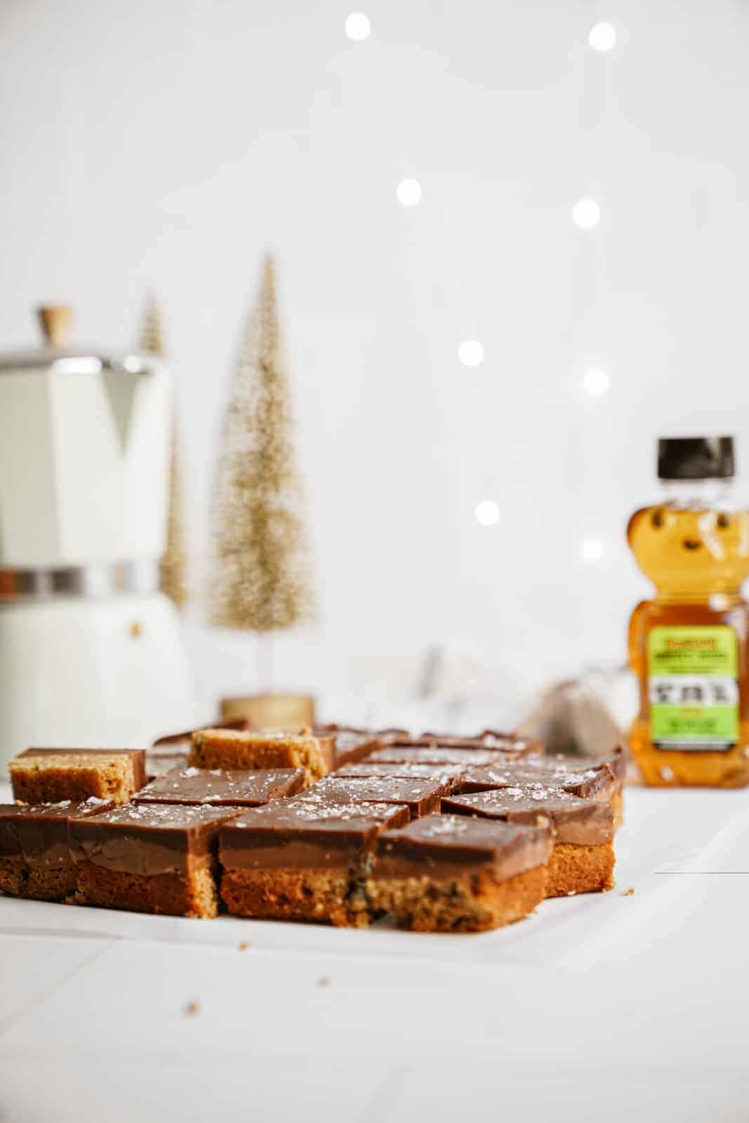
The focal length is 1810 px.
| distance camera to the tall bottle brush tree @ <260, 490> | 96.8 cm. |
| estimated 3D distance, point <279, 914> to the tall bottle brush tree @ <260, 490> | 36.6 cm. |
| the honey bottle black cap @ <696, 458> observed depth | 81.0 cm. |
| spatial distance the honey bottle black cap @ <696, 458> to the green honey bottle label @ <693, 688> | 10.5 cm. |
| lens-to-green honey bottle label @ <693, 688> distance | 82.4 cm. |
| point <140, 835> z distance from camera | 64.4 cm. |
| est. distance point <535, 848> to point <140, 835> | 14.0 cm. |
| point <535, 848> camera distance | 63.4 cm. |
